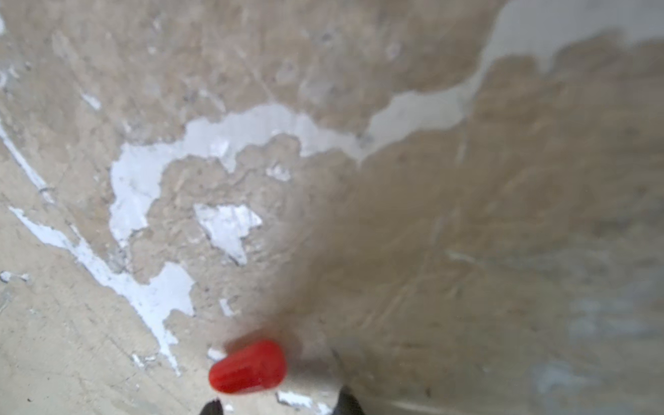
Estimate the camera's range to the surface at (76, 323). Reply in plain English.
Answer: I'd estimate 10.7 cm.
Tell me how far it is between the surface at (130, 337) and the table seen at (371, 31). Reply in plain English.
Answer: approx 11.1 cm
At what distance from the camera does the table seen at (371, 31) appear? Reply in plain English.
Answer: Estimated at 5.3 cm.
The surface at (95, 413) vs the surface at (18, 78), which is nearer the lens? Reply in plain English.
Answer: The surface at (18, 78), I think.
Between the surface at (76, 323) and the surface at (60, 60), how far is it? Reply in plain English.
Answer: I get 8.8 cm.
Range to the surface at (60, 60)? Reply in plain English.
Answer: The camera is 6.4 cm from the surface at (60, 60).
